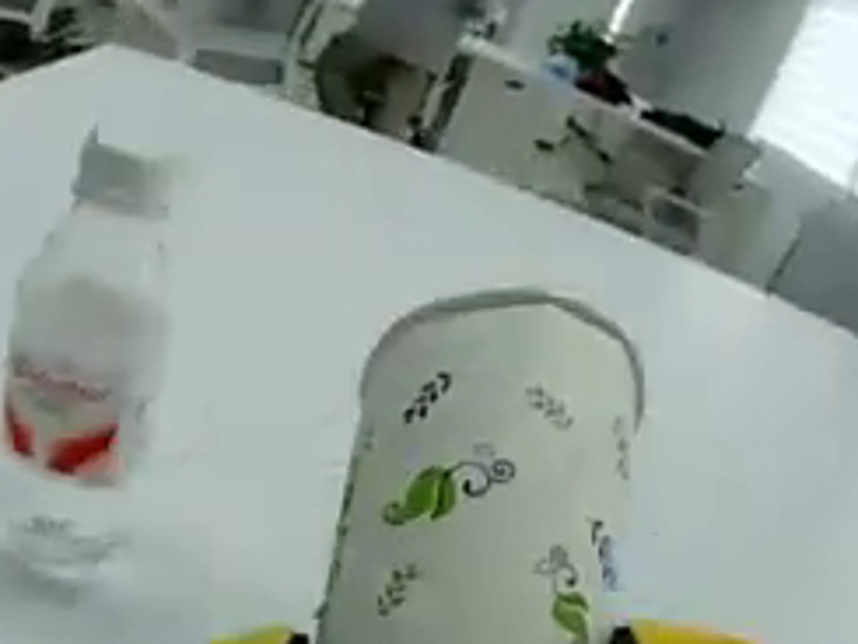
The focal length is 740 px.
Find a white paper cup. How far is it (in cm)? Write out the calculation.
Pixel: (499, 400)
Edge pixels: (340, 511), (614, 546)
Apparent size = sqrt((614 - 340)**2 + (546 - 511)**2) = 276 px
Physical size ~ 4.6 cm
Distance = focal length * physical size / apparent size = 740 * 4.6 / 276 = 12.3 cm
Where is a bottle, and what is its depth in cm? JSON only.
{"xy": [89, 344], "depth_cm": 20.7}
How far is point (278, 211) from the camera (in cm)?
67.0
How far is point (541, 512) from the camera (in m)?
0.11
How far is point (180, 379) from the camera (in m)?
0.40
